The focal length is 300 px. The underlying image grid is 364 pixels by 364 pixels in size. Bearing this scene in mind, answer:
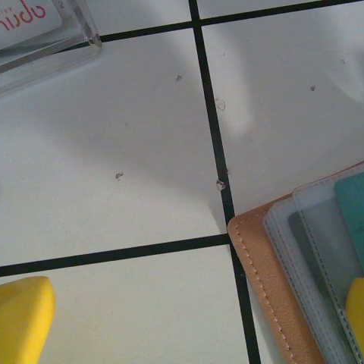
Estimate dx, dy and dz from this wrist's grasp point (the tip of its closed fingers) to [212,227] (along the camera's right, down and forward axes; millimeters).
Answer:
(5, -18, 21)

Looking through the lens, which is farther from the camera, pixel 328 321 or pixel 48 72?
pixel 48 72

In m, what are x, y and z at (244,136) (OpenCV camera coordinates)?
(0.026, -0.019, 0.123)

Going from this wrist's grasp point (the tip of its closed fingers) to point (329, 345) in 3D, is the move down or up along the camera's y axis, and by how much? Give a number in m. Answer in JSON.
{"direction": "down", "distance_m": 0.017}

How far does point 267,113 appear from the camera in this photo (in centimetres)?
12.4

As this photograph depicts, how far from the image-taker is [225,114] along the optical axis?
0.414 ft

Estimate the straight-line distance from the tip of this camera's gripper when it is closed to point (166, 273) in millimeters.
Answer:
21

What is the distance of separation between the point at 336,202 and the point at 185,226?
2.16 inches

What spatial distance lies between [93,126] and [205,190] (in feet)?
0.185

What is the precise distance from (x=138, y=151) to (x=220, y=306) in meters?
0.068

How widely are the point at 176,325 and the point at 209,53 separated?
0.114 metres

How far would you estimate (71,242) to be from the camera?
118 millimetres

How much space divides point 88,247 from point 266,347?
0.243 feet

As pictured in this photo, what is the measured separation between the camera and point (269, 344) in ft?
0.331

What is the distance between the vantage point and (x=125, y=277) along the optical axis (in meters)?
0.113

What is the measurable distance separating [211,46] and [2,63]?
0.313ft

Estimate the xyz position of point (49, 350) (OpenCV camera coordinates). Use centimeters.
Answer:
(-4.7, 6.0, 10.9)

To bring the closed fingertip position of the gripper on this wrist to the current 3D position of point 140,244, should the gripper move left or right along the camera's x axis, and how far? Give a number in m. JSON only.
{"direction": "left", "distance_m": 0.022}

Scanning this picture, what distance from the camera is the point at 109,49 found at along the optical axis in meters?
0.141

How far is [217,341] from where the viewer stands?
103mm

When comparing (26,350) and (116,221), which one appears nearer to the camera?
(26,350)

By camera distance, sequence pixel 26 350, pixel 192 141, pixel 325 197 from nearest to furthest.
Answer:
pixel 26 350
pixel 325 197
pixel 192 141

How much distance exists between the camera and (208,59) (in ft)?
0.440

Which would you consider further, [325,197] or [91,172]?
[91,172]

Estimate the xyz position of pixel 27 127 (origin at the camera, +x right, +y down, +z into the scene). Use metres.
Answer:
(-0.068, -0.024, 0.134)

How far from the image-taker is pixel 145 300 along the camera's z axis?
0.359 feet

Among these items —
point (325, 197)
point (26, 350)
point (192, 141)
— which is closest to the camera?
point (26, 350)
